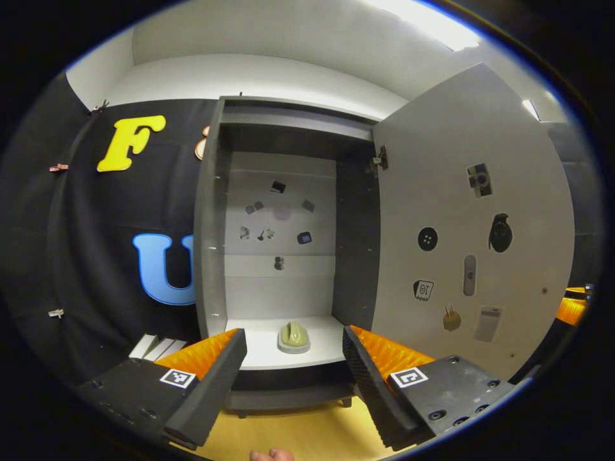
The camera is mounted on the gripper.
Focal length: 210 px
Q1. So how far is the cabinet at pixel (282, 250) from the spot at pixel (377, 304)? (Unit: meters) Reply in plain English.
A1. That's roughly 0.357 m.

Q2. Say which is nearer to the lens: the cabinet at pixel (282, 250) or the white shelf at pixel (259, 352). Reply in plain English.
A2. The white shelf is closer to the camera.

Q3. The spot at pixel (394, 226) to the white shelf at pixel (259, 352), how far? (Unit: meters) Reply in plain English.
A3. Around 0.435 m.

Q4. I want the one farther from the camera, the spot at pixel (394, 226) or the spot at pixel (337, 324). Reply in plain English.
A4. The spot at pixel (337, 324) lies farther out.

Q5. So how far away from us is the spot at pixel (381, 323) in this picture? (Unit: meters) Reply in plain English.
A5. Maybe 0.384 m.

